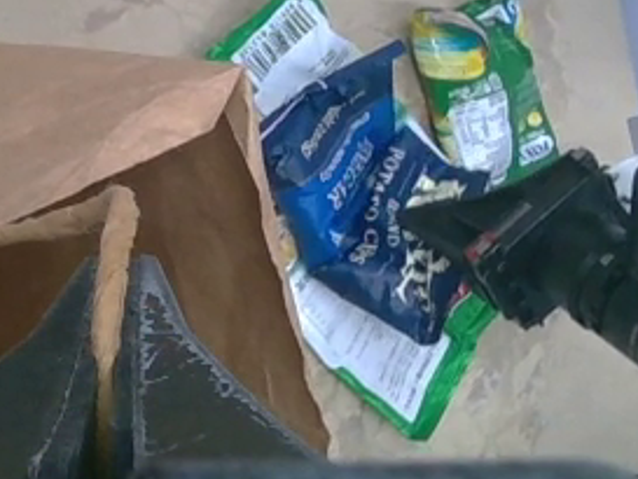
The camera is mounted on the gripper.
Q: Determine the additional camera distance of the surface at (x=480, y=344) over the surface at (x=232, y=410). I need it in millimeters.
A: 654 millimeters.
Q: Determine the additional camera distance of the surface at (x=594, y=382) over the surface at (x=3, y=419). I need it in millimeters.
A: 741 millimeters.
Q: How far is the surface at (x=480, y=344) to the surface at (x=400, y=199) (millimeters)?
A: 165 millimeters.
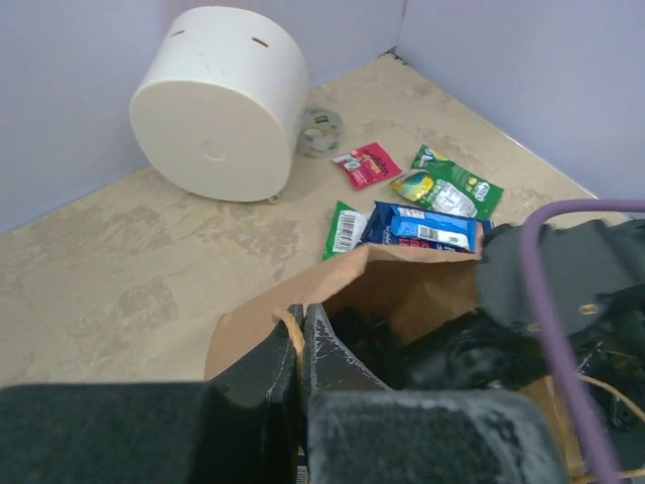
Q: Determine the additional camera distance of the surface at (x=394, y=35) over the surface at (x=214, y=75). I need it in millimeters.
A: 476 millimeters.
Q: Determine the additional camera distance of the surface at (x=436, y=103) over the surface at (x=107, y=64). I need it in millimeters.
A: 291 millimeters.
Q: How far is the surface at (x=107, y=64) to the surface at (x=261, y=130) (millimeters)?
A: 266 millimeters.
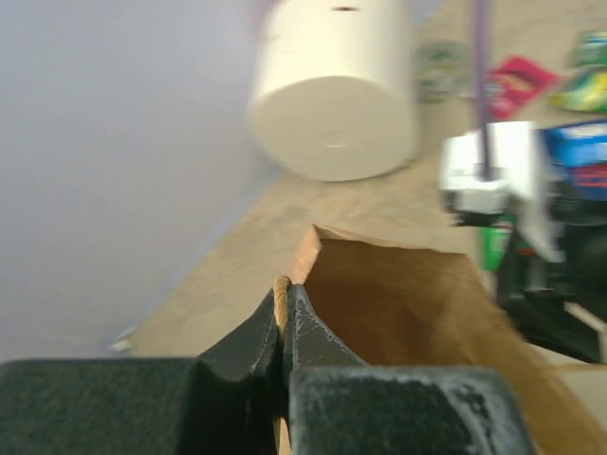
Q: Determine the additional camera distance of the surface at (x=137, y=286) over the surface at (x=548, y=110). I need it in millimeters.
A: 180 millimeters.
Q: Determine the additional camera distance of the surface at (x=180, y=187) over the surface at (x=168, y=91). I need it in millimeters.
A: 102 millimeters.
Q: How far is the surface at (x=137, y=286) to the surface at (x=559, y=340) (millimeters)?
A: 686 millimeters.
